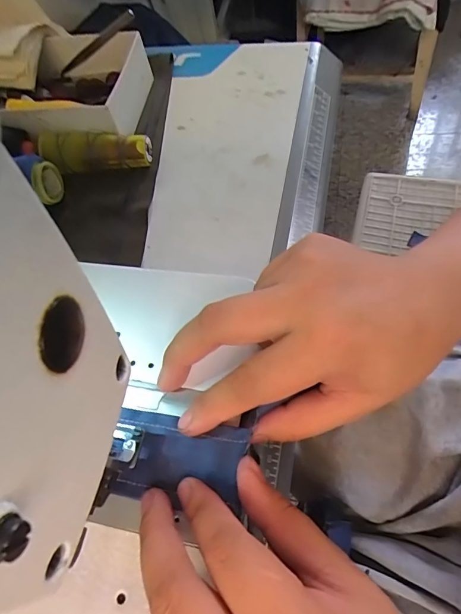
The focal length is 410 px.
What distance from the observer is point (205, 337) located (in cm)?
17.4

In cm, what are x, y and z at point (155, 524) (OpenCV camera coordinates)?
(-2.8, 8.3, 15.5)

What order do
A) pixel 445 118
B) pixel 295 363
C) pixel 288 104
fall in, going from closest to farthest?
pixel 295 363 < pixel 288 104 < pixel 445 118

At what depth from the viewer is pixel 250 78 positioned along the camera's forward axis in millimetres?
479

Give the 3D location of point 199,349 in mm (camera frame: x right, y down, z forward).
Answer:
(-13, 19, 177)

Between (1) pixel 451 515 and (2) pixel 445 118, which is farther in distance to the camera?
(2) pixel 445 118

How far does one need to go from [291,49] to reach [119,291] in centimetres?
42.1

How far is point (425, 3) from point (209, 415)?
1.266 metres

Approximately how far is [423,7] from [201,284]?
120.0 centimetres

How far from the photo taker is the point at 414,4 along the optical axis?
998mm

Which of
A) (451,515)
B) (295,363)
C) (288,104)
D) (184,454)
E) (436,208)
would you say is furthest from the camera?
(436,208)

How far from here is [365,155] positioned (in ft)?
4.606

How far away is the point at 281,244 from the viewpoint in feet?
1.235

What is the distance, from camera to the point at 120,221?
0.397 meters

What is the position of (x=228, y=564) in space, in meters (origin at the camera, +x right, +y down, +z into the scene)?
(-0.001, 0.084, 0.133)

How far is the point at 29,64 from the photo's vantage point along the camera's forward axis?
44.3 centimetres

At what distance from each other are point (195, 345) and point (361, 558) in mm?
350

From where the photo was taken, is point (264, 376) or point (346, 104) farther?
point (346, 104)

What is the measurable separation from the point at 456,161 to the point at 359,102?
413 mm

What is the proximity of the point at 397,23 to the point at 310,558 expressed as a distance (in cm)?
130.0

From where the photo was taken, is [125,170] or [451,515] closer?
[451,515]

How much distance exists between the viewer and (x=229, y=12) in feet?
4.636

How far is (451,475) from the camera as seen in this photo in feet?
1.258
